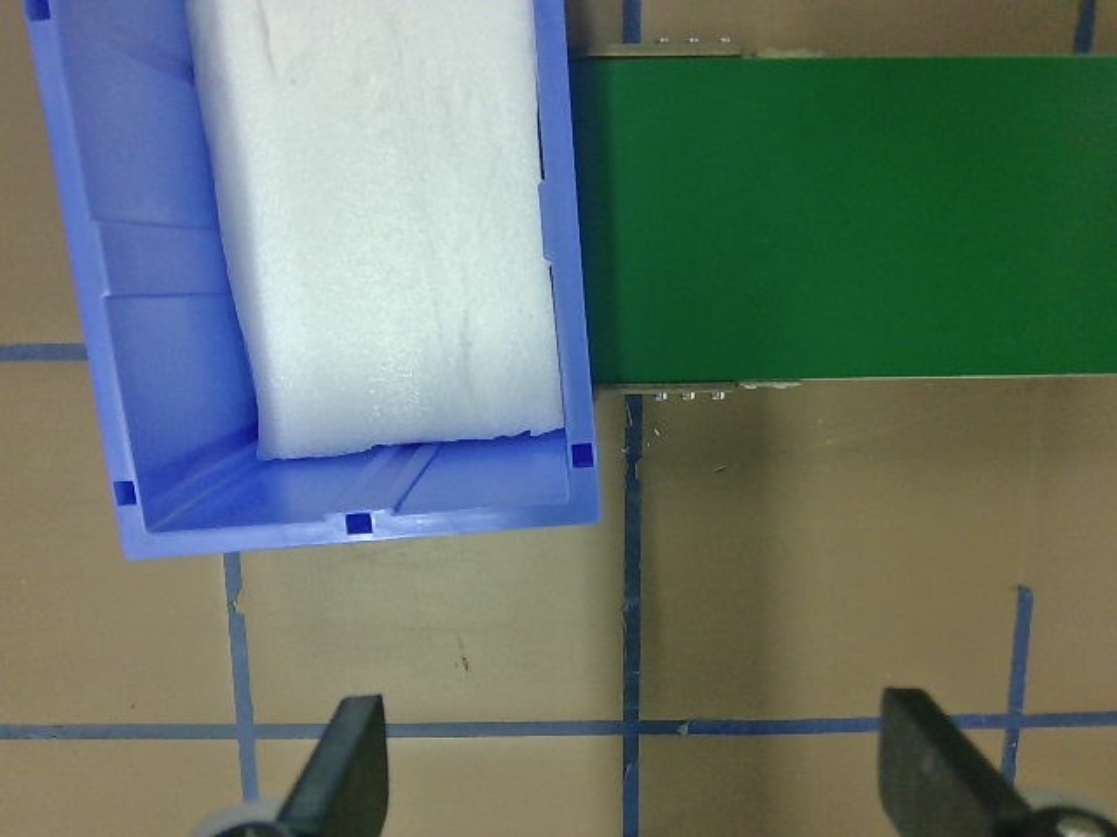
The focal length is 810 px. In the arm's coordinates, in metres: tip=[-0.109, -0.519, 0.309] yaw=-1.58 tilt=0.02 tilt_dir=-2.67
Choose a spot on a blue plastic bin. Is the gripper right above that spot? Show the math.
Blue plastic bin: pixel (168, 365)
Where the gripper would land: (592, 505)
Gap right in the image ≈ -0.185 m
Gap up in the image ≈ 0.059 m
Image right, in the arm's axes = (cos(yaw), sin(yaw)) = (cos(-1.58), sin(-1.58)) = (-0.009, -1.000)
Image up, in the arm's axes = (-sin(yaw), cos(yaw)) = (1.000, -0.009)
Move = gap right * image right + gap up * image up = -0.185 * (-0.009, -1.000) + 0.059 * (1.000, -0.009) = (0.061, 0.184) m
Goal = tip + move = (-0.109, -0.519) + (0.061, 0.184) = (-0.048, -0.335) m
Length of the move = sqrt(0.061^2 + 0.184^2) = 0.194 m
Lined up (within 0.02 m)? 0.194 >= 0.02, so no
